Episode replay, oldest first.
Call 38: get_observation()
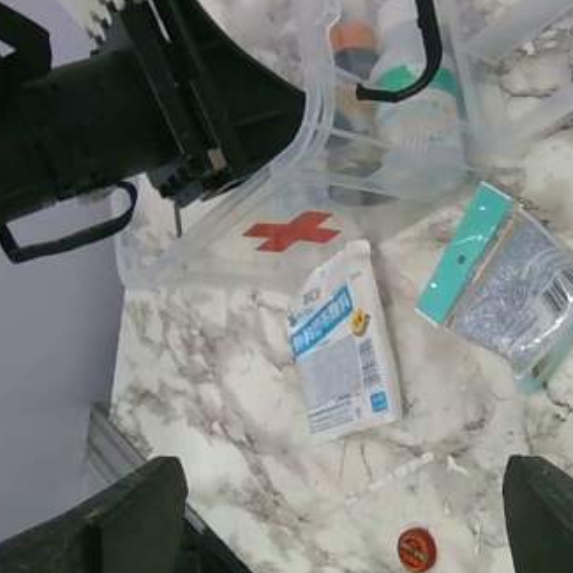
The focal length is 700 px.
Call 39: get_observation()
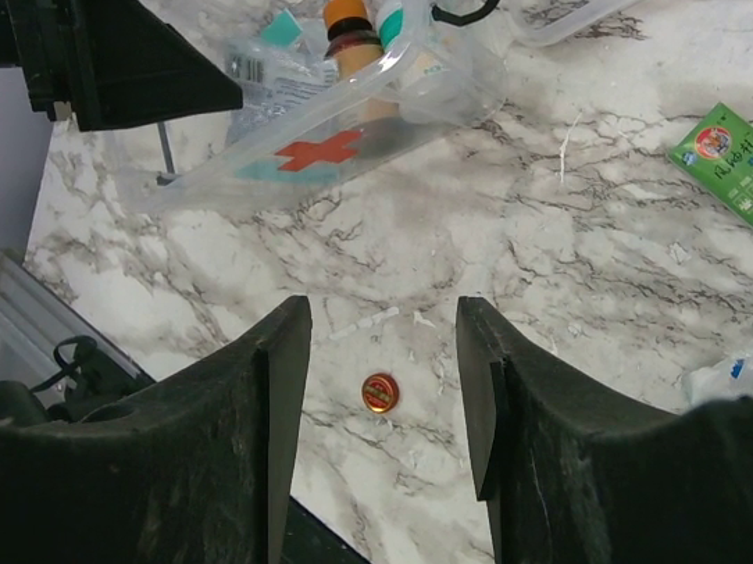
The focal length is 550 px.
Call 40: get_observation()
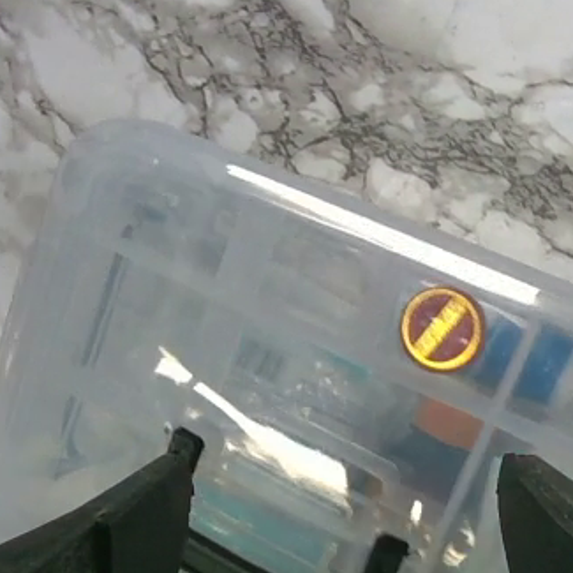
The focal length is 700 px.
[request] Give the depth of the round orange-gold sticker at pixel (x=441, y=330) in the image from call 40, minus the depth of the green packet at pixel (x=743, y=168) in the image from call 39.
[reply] -0.057 m
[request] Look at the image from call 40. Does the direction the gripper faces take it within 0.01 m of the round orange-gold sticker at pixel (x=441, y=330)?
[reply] no
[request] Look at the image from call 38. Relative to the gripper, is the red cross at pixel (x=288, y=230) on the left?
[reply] yes
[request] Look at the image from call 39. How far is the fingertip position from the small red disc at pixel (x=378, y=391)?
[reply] ~0.233 m
